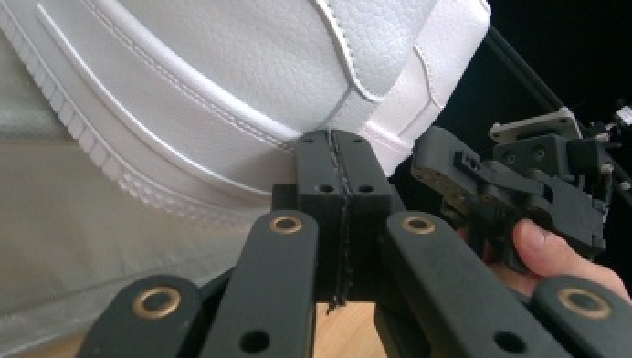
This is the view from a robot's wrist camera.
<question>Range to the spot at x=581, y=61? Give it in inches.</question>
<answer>46.5 inches</answer>
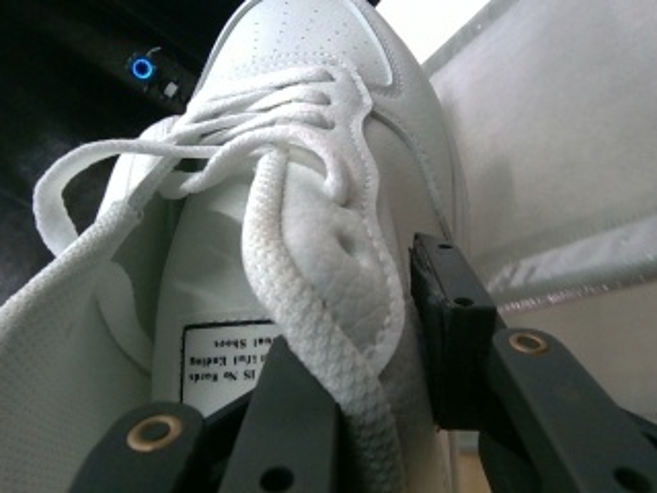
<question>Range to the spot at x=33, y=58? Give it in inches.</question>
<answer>52.6 inches</answer>
